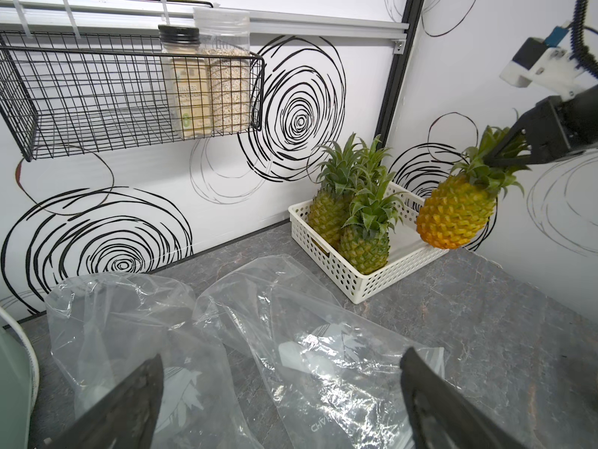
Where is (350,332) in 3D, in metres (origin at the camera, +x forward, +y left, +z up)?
(0.451, -0.089, -0.180)

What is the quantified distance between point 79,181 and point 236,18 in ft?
1.159

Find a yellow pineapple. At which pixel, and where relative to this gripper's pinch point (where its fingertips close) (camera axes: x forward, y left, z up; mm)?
[455,212], offset (350, -267, 70)

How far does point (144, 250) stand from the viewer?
518mm

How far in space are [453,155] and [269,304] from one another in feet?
1.937

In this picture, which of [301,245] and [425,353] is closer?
[425,353]

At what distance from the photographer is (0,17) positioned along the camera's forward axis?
0.252m

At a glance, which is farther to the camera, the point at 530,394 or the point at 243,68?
the point at 530,394

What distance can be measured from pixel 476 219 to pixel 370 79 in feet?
1.474

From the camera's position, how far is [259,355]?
1.315ft

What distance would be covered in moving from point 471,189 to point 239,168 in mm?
447

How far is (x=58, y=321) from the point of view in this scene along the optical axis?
11.91 inches

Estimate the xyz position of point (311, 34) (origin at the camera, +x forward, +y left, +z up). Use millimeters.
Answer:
(502, -22, 350)

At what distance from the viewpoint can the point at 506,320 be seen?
0.504m

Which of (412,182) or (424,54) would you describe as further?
(412,182)

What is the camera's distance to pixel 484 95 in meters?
0.605

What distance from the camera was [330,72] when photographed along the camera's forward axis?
0.605 meters

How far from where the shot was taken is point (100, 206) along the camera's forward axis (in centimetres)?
42.9
